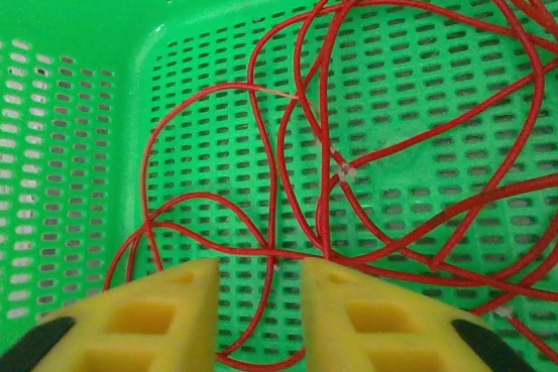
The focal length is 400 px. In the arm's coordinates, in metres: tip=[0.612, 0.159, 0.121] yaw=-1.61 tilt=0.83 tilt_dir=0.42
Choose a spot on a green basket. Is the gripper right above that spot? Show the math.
Green basket: pixel (94, 5)
Going straight down, the gripper lands at: (352, 259)
Offset right in the picture ≈ -0.122 m
Offset up in the picture ≈ 0.132 m
Picture right, in the arm's axes = (cos(yaw), sin(yaw)) = (cos(-1.61), sin(-1.61)) = (-0.039, -0.999)
Picture up, in the arm's axes = (-sin(yaw), cos(yaw)) = (0.999, -0.039)
Move = offset right * picture right + offset up * picture up = -0.122 * (-0.039, -0.999) + 0.132 * (0.999, -0.039) = (0.137, 0.117) m
Goal = tip + move = (0.612, 0.159) + (0.137, 0.117) = (0.749, 0.276) m
Length of the move = sqrt(0.137^2 + 0.117^2) = 0.180 m
Lined up (within 0.02 m)? 0.180 >= 0.02, so no
